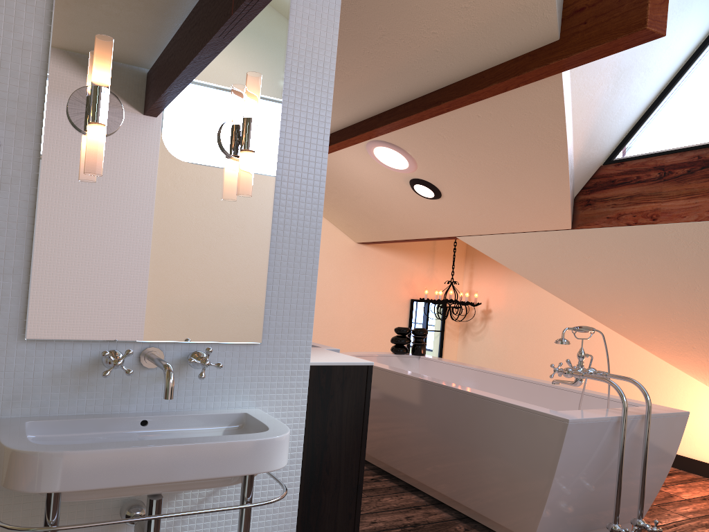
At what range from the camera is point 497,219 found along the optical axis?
13.1 ft

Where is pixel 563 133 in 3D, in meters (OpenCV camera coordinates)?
(0.98, -0.74, 2.89)

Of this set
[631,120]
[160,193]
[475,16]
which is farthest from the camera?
[631,120]

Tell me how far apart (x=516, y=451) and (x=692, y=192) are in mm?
1544

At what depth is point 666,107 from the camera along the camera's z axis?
3215mm

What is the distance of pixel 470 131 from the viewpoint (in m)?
3.24

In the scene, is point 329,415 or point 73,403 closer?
point 73,403

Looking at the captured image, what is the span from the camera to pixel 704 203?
2947 mm

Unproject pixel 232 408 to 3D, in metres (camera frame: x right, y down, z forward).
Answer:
(-0.35, 0.34, 1.76)

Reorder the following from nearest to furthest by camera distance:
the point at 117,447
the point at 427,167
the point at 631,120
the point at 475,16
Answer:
the point at 117,447
the point at 475,16
the point at 631,120
the point at 427,167

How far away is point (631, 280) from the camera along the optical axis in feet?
11.5

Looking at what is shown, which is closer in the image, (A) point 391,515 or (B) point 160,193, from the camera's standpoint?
(B) point 160,193

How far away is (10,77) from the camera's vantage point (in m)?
1.46

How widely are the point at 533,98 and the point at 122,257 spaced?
1999 mm

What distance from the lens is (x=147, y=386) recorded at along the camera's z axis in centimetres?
163

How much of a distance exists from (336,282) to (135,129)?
425 cm

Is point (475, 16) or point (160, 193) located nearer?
point (160, 193)

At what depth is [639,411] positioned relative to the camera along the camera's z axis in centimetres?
276

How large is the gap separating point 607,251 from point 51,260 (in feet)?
9.78

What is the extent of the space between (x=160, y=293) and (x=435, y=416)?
1.96 m

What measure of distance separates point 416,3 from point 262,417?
1.84m

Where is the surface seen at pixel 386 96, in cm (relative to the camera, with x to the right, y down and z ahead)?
(17, -104, 331)

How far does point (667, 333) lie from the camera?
11.6 feet
